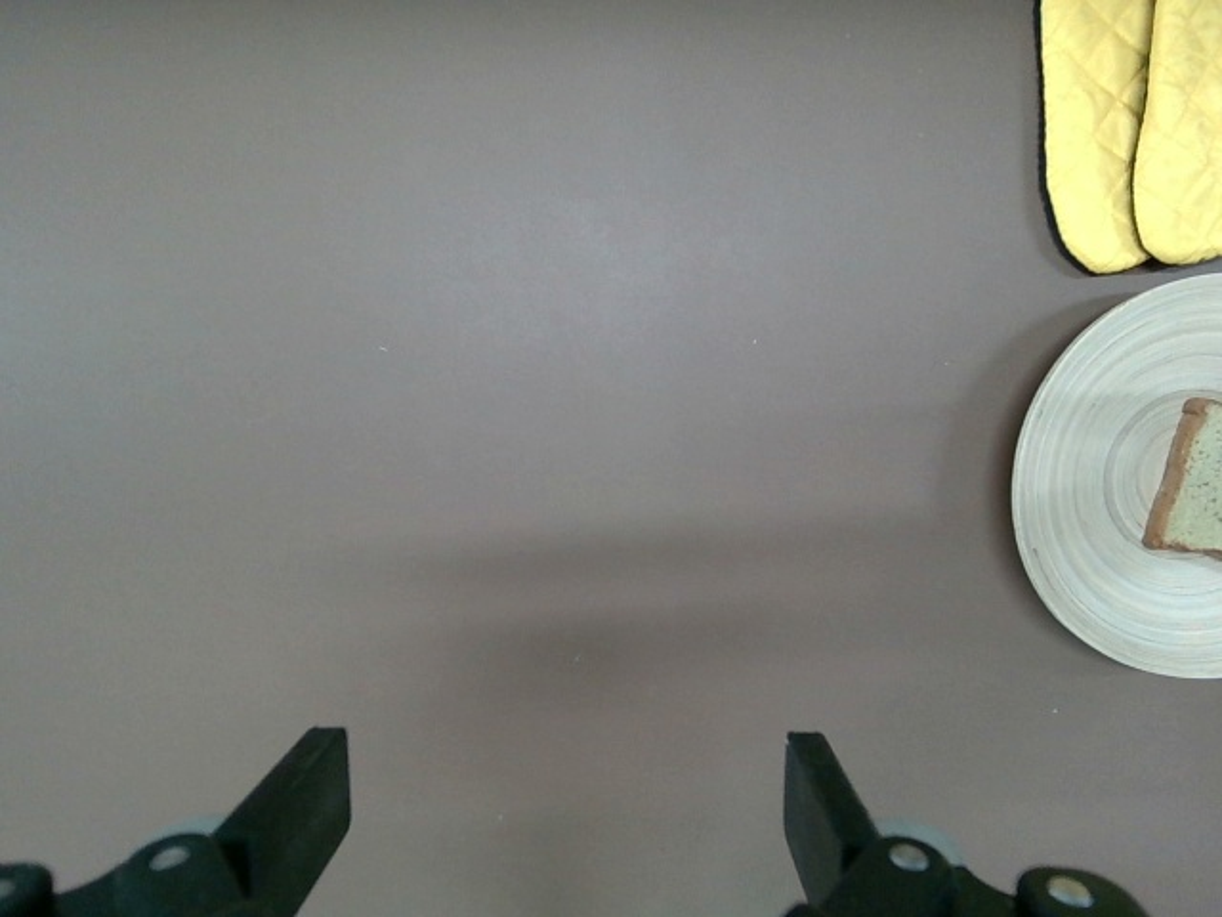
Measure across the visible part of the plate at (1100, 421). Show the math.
True span ≈ 26.5 cm
Opposite edges: (1116, 308), (1116, 658)
Apparent span = 658 - 308 = 350 px
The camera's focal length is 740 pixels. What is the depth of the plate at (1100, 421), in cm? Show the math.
Distance from the camera = focal length · true span / apparent span = 740 · 26.5 / 350 = 56.0 cm
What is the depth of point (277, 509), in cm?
56.5
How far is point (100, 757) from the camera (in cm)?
59.1
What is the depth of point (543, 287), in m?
0.545
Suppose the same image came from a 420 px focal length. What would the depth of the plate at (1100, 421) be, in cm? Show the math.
Distance from the camera = focal length · true span / apparent span = 420 · 26.5 / 350 = 31.8 cm
